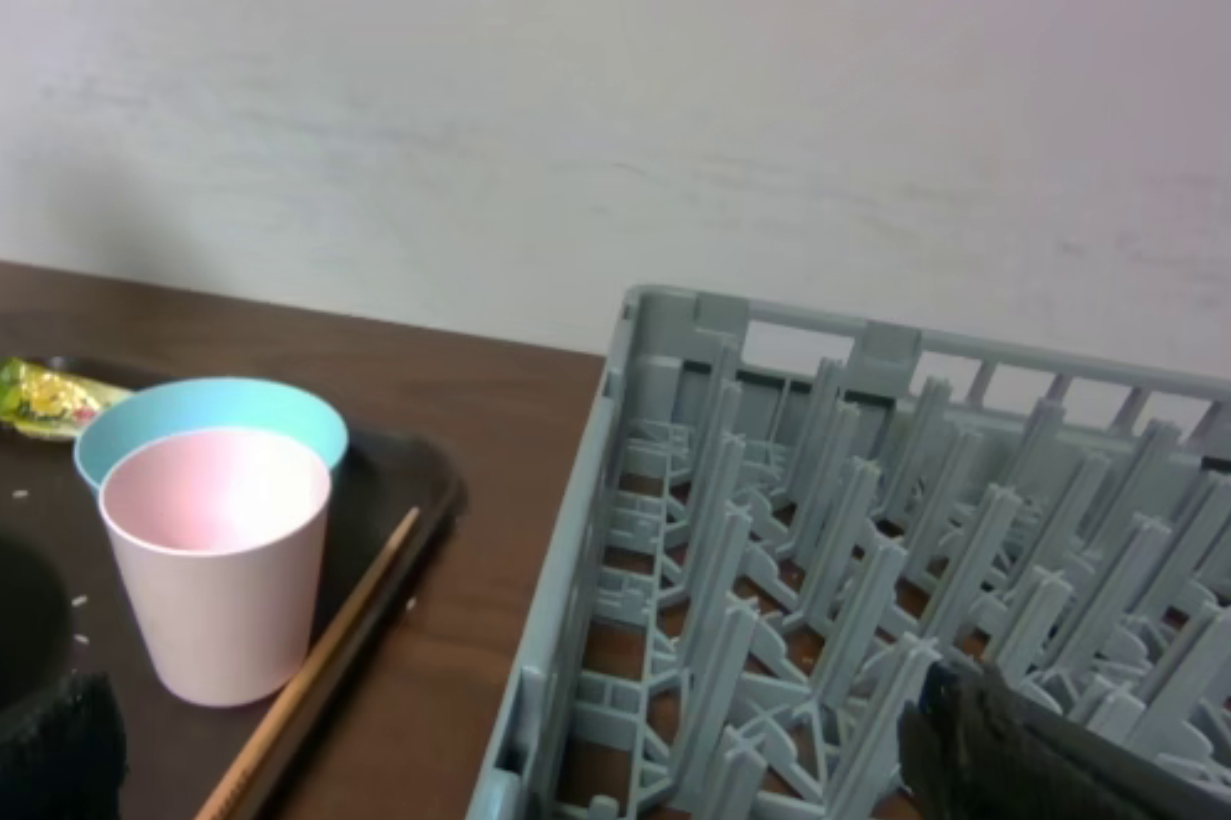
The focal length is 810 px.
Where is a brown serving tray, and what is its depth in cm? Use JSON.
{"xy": [38, 635], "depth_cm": 31.5}
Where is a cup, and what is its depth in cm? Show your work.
Position in the image: (214, 494)
Edge pixels: (215, 429), (215, 704)
Apparent size = 704 − 429 = 275 px
True size ≈ 9.9 cm
Distance = focal length × true size ÷ apparent size = 810 × 9.9 ÷ 275 = 29.2 cm
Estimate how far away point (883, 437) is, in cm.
47.3
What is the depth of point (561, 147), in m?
0.556
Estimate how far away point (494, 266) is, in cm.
60.3
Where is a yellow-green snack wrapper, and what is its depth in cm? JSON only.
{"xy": [43, 400], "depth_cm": 44.8}
